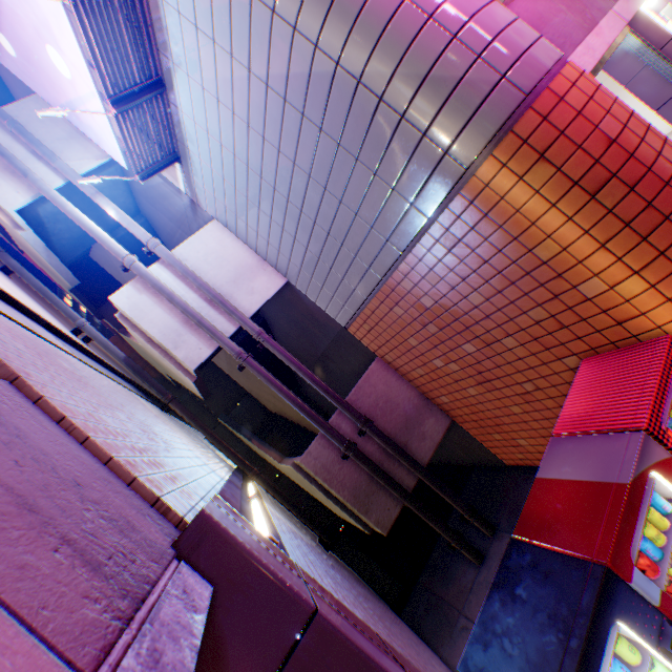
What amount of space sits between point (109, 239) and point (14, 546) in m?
6.86

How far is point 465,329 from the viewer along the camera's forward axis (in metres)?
4.90

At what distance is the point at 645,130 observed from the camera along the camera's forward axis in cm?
305

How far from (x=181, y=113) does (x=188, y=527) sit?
6269mm

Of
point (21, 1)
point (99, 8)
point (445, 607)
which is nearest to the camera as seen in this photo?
point (99, 8)

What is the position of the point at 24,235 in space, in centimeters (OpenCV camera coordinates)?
(-636, -205, 686)

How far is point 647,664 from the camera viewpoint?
222 cm

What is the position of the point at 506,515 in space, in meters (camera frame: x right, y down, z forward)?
(3.16, 3.31, 6.21)

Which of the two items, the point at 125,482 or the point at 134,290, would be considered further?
the point at 134,290

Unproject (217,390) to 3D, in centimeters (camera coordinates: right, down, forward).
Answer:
(-534, 245, 1520)

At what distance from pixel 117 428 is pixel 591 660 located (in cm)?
321

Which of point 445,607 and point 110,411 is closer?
point 110,411

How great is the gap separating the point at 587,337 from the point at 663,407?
1.08 meters

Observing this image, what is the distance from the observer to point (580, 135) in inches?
115

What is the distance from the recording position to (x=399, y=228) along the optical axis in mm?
4309

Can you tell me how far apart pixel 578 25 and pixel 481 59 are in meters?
1.65

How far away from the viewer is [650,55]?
173 inches

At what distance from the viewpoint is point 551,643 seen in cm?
220

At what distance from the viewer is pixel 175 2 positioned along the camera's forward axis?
156 inches

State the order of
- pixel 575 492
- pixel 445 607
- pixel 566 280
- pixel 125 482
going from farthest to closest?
pixel 445 607
pixel 566 280
pixel 575 492
pixel 125 482

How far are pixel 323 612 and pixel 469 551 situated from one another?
589 centimetres

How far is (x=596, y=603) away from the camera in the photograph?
7.07 feet
